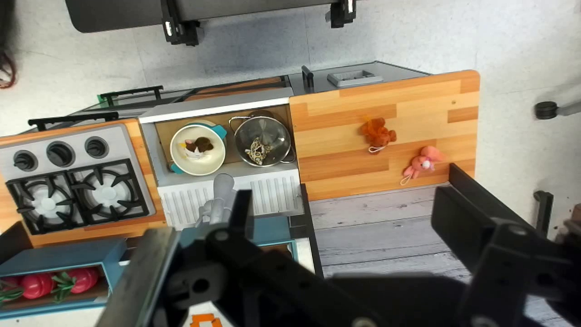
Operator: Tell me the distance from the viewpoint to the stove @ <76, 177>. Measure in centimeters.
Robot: 73.0
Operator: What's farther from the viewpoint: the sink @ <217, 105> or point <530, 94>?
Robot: point <530, 94>
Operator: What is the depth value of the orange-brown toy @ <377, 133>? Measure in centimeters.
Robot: 67.0
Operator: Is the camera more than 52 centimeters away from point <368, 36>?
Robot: Yes
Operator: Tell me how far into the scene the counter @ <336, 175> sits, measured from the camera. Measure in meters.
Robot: 0.739
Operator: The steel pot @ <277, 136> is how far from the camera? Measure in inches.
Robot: 30.2
